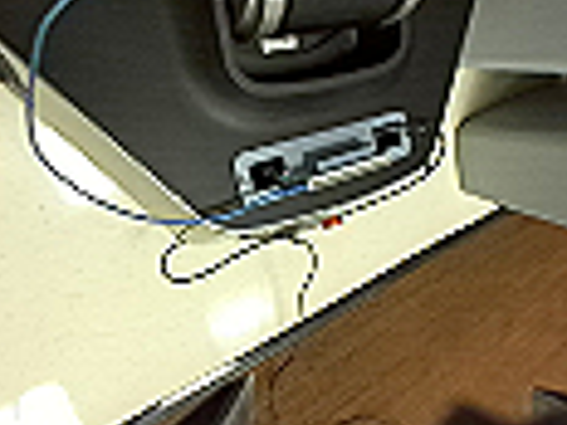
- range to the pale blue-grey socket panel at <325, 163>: 44.6 centimetres
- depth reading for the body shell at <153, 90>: 38.8 centimetres
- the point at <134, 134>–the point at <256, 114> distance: 11.3 centimetres
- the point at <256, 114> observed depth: 43.2 centimetres
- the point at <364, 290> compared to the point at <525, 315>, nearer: The point at <364, 290>
